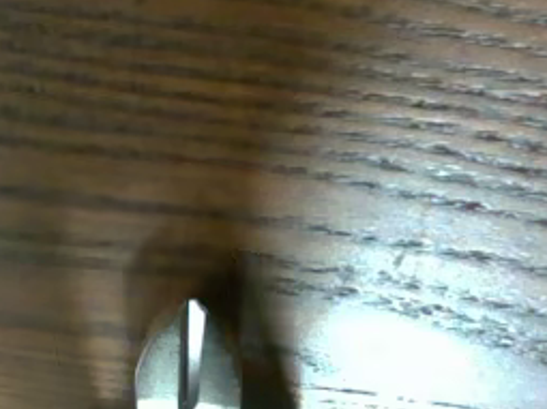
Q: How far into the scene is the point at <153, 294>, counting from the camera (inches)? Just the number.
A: 3.3
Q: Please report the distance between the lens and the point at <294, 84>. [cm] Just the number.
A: 7.3
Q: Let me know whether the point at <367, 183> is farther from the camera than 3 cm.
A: yes
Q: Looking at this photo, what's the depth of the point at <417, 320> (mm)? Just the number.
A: 89
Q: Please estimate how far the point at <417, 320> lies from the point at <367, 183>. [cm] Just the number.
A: 2.1
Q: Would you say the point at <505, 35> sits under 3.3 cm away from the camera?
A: no
